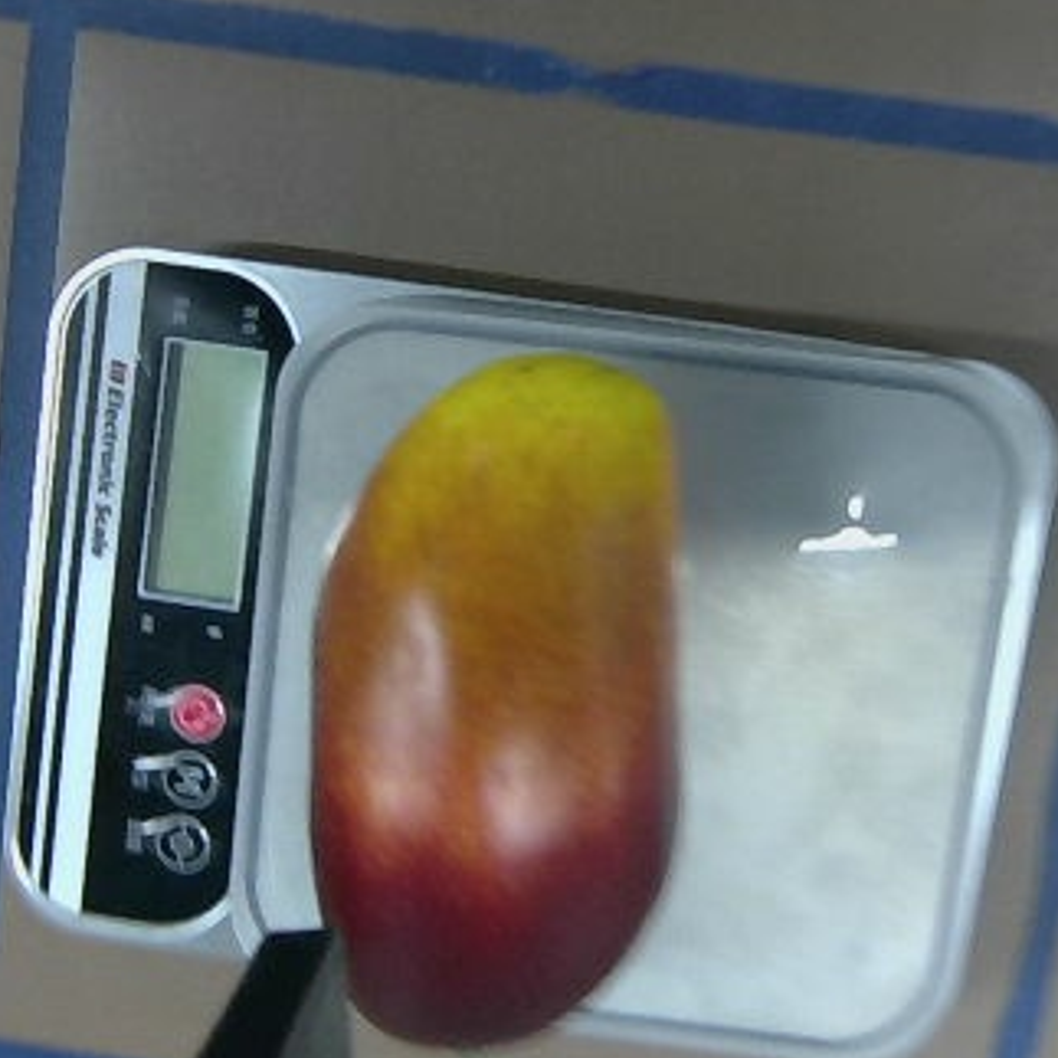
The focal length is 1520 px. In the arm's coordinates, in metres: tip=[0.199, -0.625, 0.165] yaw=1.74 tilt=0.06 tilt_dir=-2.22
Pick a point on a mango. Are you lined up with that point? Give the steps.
Mango: at (535, 869)
Spot straight below the gripper: (777, 655)
Error right in the picture ≈ -0.040 m
Error up in the picture ≈ -0.022 m
Picture right, in the arm's axes = (cos(yaw), sin(yaw)) = (cos(1.74), sin(1.74)) = (-0.168, 0.986)
Picture up, in the arm's axes = (-sin(yaw), cos(yaw)) = (-0.986, -0.168)
Move = error right × picture right + error up × picture up = -0.040 × (-0.168, 0.986) + (-0.022) × (-0.986, -0.168) = (0.028, -0.036) m
Goal = tip + move = (0.199, -0.625) + (0.028, -0.036) = (0.227, -0.661) m
Distance to move = √(0.028² + (-0.036)²) = 0.046 m
Lined up (within 0.02 m)? 0.046 ≥ 0.02, so no
